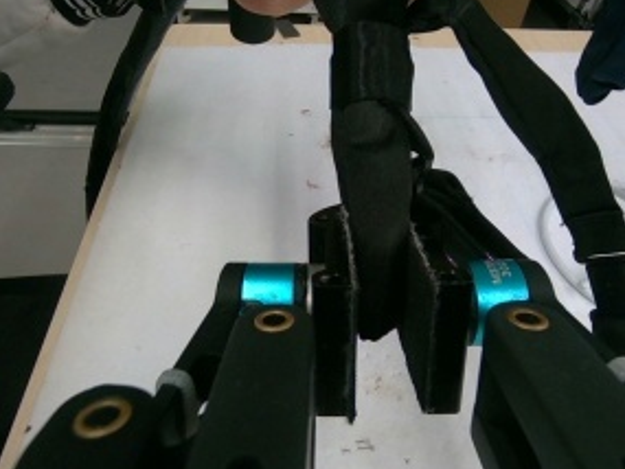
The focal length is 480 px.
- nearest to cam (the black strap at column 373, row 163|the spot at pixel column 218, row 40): The black strap at column 373, row 163
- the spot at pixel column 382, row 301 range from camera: 3.3 in
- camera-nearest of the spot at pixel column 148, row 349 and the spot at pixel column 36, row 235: The spot at pixel column 148, row 349
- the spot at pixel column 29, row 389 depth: 9.7 in
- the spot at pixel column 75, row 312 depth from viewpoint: 10.9 in
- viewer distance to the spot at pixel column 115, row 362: 10.1 in
